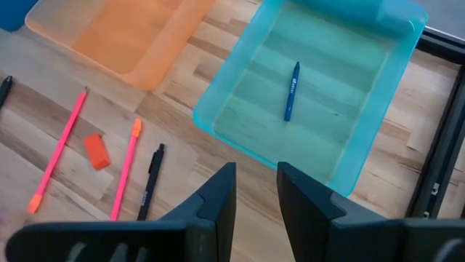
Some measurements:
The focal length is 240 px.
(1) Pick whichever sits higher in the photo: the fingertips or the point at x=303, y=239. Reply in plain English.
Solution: In the photo, the fingertips appear higher than the point at x=303, y=239.
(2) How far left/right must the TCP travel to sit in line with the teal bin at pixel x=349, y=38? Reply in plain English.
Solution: That's 15.7 cm right.
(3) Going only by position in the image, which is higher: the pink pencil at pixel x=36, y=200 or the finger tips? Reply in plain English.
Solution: The finger tips are higher in the image.
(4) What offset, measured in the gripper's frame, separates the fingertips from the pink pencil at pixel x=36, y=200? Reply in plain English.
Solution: Travel 28.0 cm left, 14.0 cm down and 16.3 cm forward.
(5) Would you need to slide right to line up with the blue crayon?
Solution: yes
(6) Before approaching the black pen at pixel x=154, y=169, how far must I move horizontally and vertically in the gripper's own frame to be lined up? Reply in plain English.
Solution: The alignment correction needed for the black pen at pixel x=154, y=169 in gripper coordinates is 12.1 cm left and 10.2 cm down.
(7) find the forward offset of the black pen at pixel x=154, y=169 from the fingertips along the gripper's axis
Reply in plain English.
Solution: Roughly 17.9 cm.
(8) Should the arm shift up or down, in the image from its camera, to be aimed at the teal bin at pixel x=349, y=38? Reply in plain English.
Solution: Go up to aim at the teal bin at pixel x=349, y=38.
